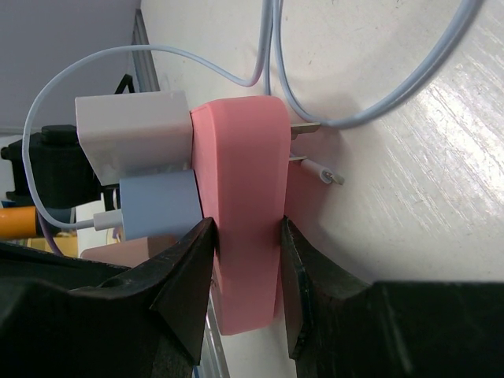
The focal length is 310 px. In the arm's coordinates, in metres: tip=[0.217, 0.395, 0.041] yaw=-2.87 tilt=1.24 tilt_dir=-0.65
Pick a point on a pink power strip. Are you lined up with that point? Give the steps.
Pink power strip: pixel (240, 213)
Where the gripper would land if lowered straight down: (294, 221)
Offset right in the picture ≈ 0.015 m (measured in the arm's xy plane; from this camera angle, the point appears left of the landing spot)
Offset up in the picture ≈ 0.007 m
Picture right, in the arm's axes = (cos(yaw), sin(yaw)) = (cos(-2.87), sin(-2.87)) = (-0.963, -0.268)
Picture up, in the arm's axes = (-sin(yaw), cos(yaw)) = (0.268, -0.963)
Move = offset right × picture right + offset up × picture up = 0.015 × (-0.963, -0.268) + 0.007 × (0.268, -0.963) = (-0.013, -0.011) m
Target = tip + move = (0.217, 0.395) + (-0.013, -0.011) = (0.204, 0.384) m
Distance to move = √((-0.013)² + (-0.011)²) = 0.017 m
Lined up (within 0.02 m)? 0.017 < 0.02, so yes
